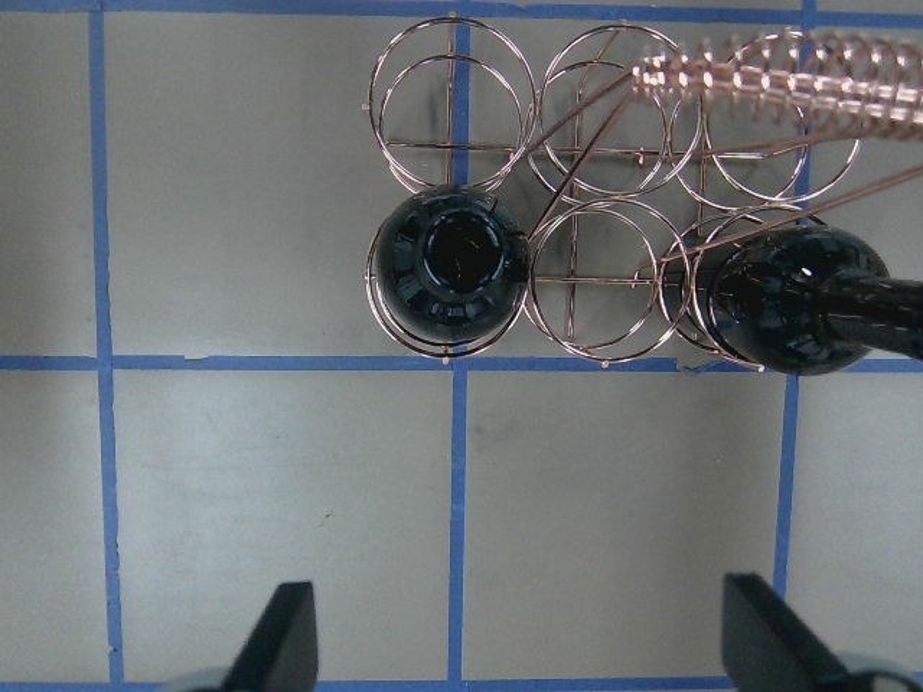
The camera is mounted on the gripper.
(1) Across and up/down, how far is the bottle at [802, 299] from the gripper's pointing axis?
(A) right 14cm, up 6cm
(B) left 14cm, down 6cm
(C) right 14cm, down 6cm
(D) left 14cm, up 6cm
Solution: (A)
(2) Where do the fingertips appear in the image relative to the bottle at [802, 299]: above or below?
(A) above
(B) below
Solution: (B)
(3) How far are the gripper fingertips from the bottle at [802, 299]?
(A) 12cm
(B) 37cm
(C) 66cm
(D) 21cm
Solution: (D)
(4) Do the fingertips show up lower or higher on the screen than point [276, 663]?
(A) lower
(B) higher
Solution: (B)
